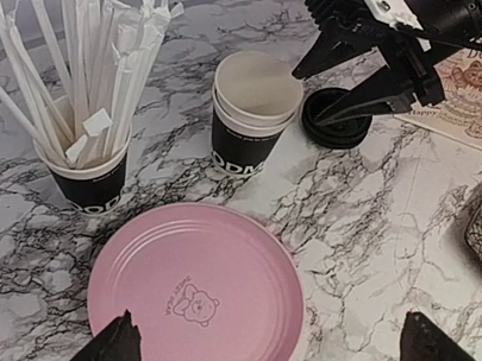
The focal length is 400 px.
**Question:** How wide do my fingers need to spread to hold the cup at 256,93, in inches?
**Answer:** About 3.0 in

**Question:** Given the cup at 256,93 and the black lid at 344,134, return the one farther from the camera.
**Answer:** The black lid

**Question:** What's the span of the cup at 256,93 along its longest direction, in inches?
**Answer:** About 5.2 in

